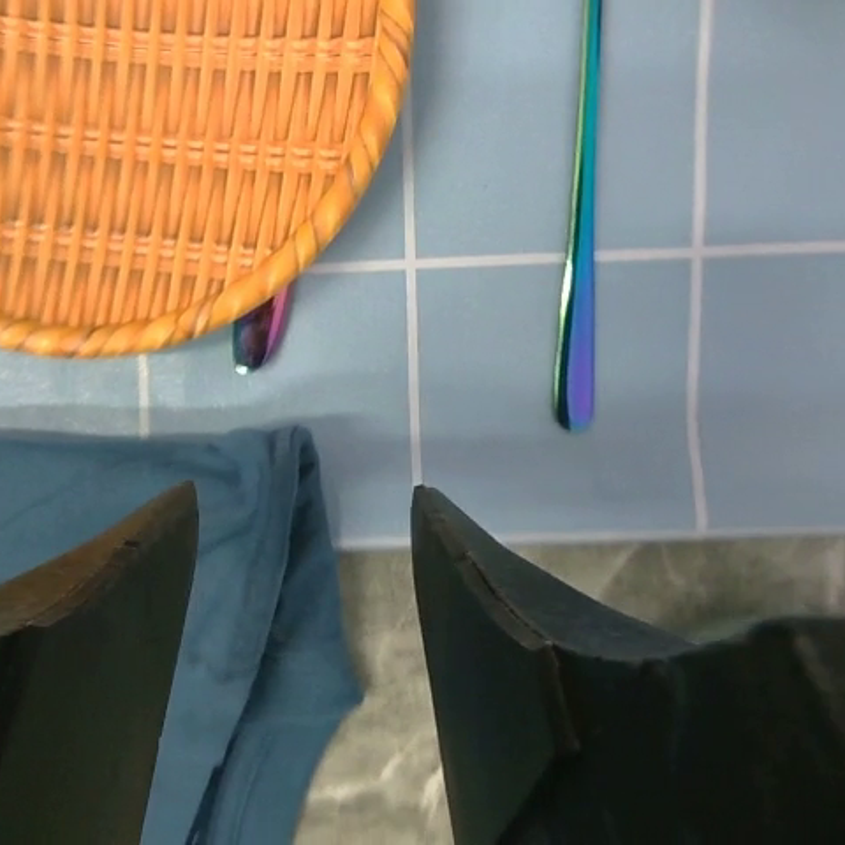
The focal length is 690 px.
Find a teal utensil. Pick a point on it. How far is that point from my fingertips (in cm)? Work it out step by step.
Where the fingertips would meet: at (301, 505), depth ≈ 14.9 cm
Teal utensil: at (580, 277), depth ≈ 20.0 cm
Ahead = object depth − fingertip depth = 20.0 − 14.9 = 5.1 cm
Right of the fingertips ≈ 7.9 cm
Down from the fingertips ≈ -6.0 cm
Total distance = √(ahead² + right² + down²) = √(5.1² + 7.9² + (-6.0)²) = 11.2 cm
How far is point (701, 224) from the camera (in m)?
0.20
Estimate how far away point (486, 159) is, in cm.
19.7
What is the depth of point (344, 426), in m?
0.21
